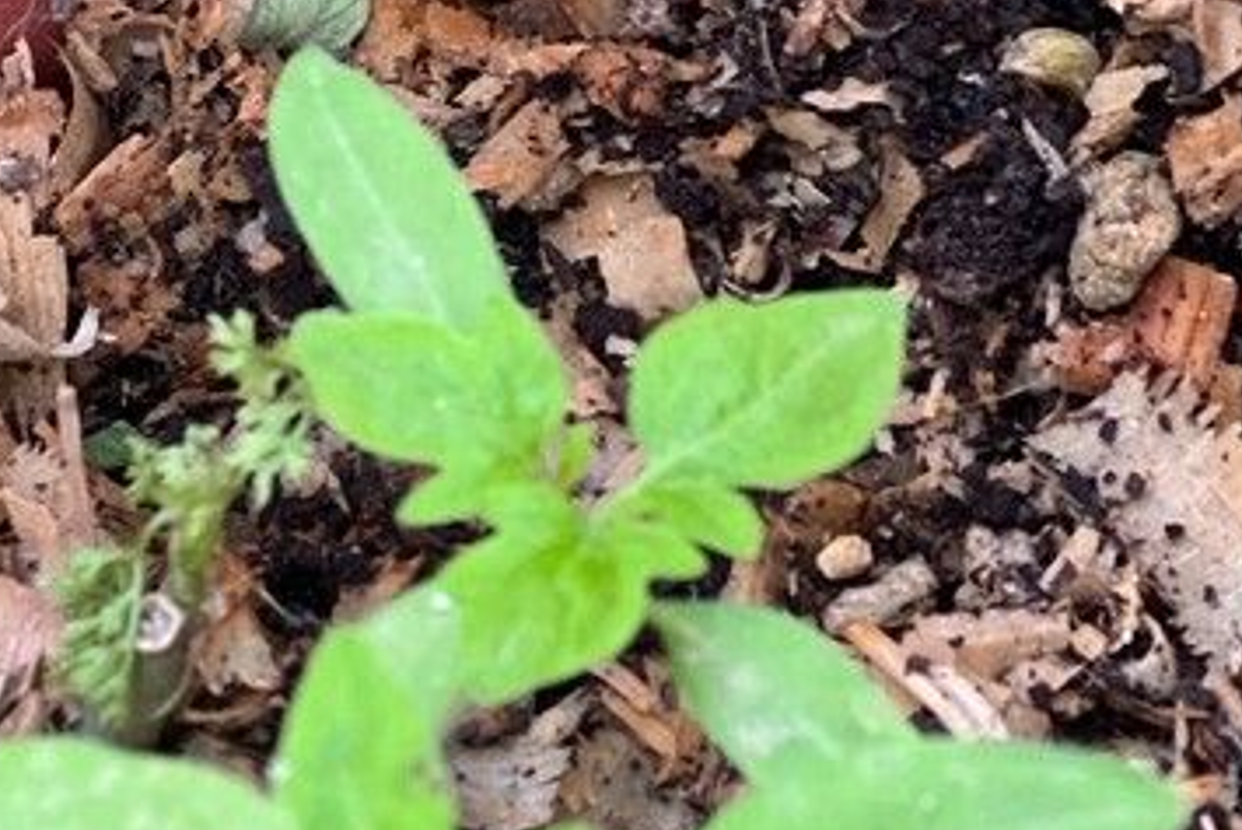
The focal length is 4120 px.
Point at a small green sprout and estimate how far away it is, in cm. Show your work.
Position in the image: (176, 541)
Edge pixels: (89, 716), (267, 348)
Span in the image = √((267 − 89)² + (716 − 348)²) = 409 px
Physical span ≈ 2.0 cm
Distance from the camera = focal length × physical span ÷ span in the image = 4120 × 2.0 ÷ 409 = 20.1 cm
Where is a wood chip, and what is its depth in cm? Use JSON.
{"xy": [631, 246], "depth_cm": 22.3}
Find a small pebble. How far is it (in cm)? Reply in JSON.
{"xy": [1121, 232], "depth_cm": 21.8}
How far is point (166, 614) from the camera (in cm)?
19.5
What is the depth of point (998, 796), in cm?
17.1
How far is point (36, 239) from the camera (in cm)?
22.1
